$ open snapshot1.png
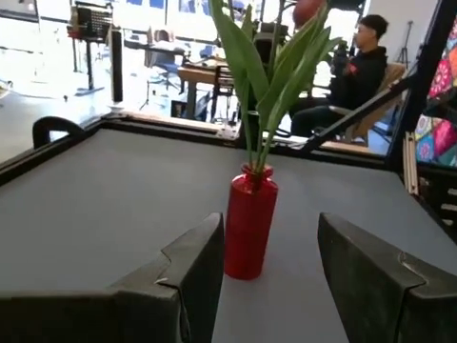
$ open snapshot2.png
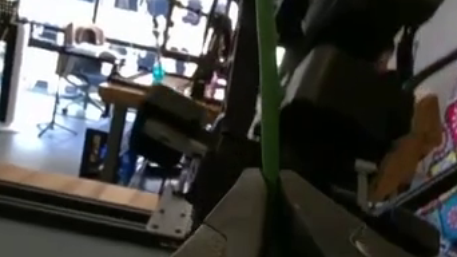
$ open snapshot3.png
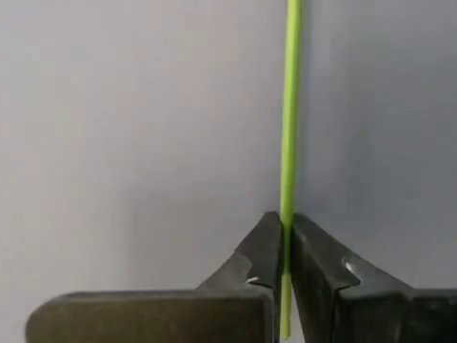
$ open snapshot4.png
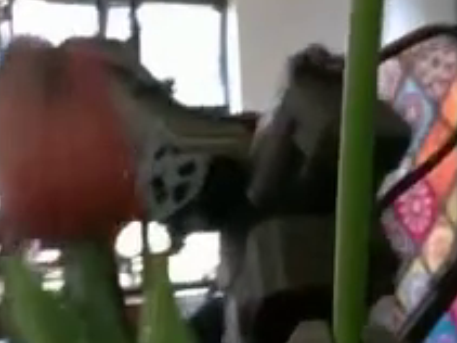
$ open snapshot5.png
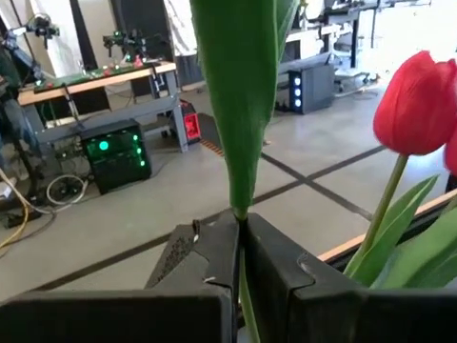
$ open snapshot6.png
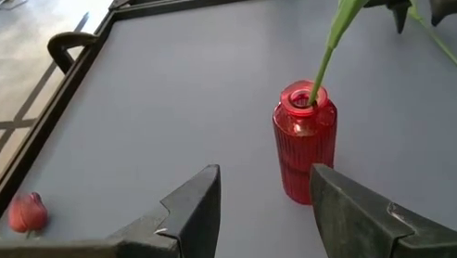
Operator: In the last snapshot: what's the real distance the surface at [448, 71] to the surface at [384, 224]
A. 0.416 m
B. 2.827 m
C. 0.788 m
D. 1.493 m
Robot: A
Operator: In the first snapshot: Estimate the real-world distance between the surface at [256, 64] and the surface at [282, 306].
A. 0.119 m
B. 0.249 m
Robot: B
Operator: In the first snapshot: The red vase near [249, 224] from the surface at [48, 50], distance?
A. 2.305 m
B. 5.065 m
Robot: B
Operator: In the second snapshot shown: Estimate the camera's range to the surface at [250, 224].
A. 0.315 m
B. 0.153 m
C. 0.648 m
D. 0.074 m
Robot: D
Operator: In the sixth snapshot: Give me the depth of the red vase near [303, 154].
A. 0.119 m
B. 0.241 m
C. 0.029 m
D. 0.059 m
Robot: B
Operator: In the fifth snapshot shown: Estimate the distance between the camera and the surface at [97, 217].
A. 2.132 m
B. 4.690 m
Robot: A
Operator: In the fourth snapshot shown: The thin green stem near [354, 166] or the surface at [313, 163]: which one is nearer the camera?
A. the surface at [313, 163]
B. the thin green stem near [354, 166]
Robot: B
